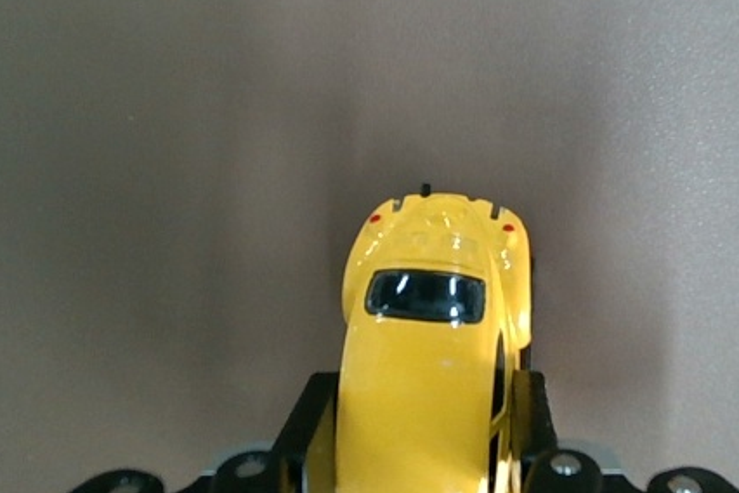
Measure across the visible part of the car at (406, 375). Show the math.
Actual size ≈ 3.6 cm
Edges: (340, 372), (510, 382)
Size in the image = sqrt((510 - 340)^2 + (382 - 372)^2) = 170 px
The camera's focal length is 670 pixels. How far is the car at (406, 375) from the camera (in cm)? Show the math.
Distance from the camera = focal length * actual size / size in the image = 670 * 3.6 / 170 = 14.2 cm
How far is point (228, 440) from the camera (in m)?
0.186
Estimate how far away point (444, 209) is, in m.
0.157
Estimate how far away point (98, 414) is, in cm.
19.1
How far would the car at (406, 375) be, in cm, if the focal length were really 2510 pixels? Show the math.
Distance from the camera = focal length * actual size / size in the image = 2510 * 3.6 / 170 = 53.2 cm
